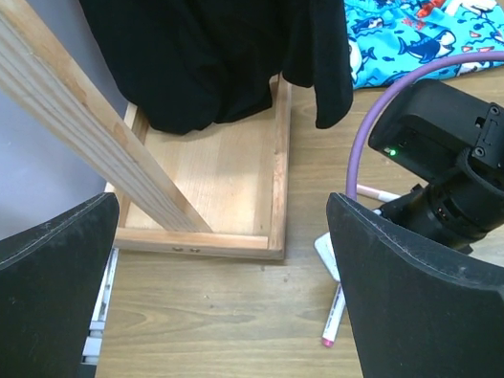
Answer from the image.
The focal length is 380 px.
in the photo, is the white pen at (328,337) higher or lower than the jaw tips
Lower
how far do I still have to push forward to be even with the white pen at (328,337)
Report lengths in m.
0.026 m
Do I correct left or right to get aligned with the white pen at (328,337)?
Right
